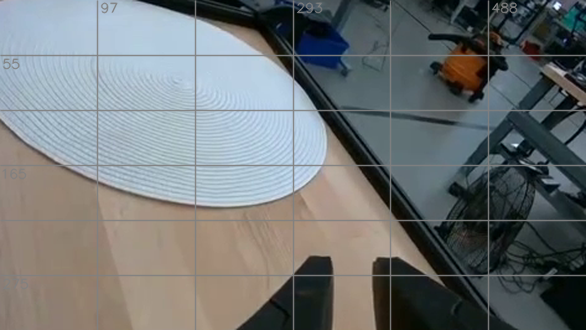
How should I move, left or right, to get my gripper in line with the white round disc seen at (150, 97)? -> left
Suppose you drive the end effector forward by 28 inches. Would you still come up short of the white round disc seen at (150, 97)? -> no
